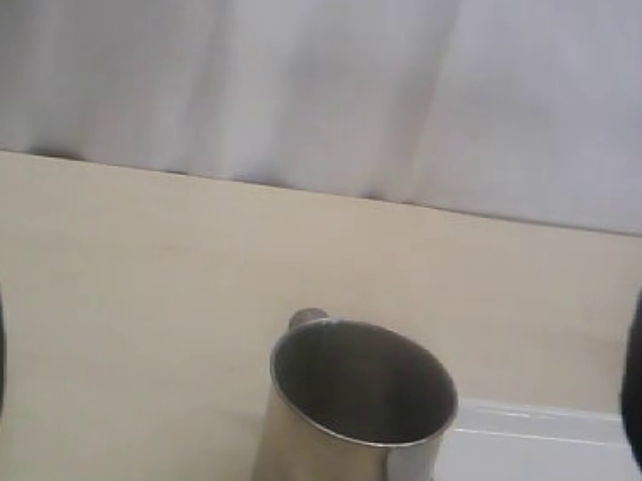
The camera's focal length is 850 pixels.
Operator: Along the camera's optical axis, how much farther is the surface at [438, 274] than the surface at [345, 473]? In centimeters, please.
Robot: around 29.2 centimeters
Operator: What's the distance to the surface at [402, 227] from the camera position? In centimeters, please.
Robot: around 70.0 centimeters
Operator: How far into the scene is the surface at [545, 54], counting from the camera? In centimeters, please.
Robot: around 68.1 centimeters
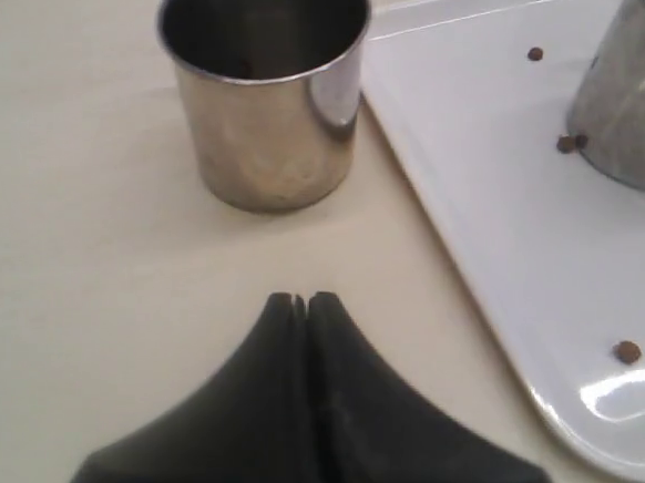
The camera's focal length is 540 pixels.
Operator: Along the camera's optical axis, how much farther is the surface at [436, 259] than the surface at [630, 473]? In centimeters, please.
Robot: around 5.0 centimeters
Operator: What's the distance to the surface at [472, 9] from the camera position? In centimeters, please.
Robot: around 33.0 centimeters
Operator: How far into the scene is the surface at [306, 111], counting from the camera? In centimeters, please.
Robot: around 20.3 centimeters
